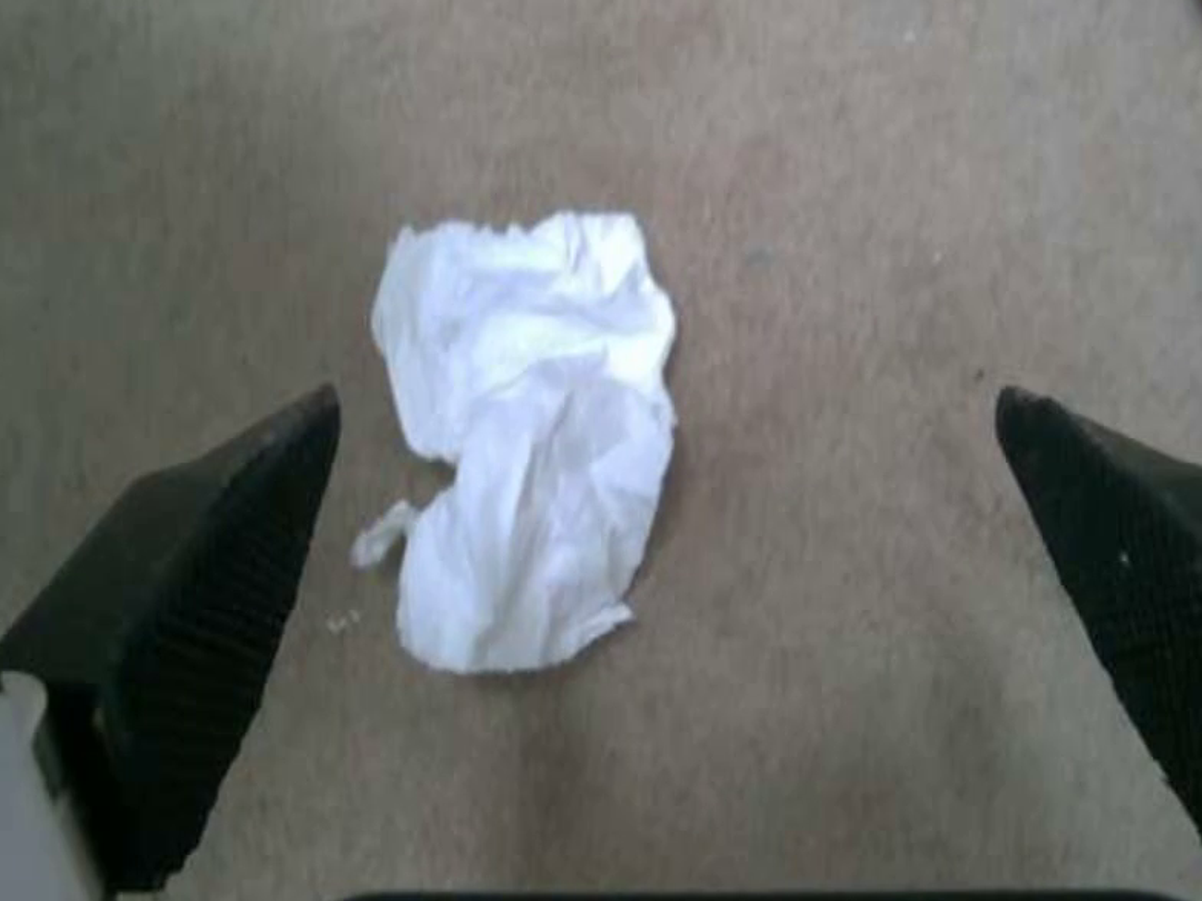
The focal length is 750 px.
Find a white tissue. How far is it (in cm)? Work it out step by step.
Location: (522, 337)
Edge pixels: (404, 431), (669, 455)
Size in pixels = sqrt((669 - 404)**2 + (455 - 431)**2) = 266 px
True size ~ 7.2 cm
Distance = focal length * true size / size in pixels = 750 * 7.2 / 266 = 20.3 cm
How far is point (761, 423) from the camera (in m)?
0.222
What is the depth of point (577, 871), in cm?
19.5
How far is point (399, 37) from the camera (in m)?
0.242
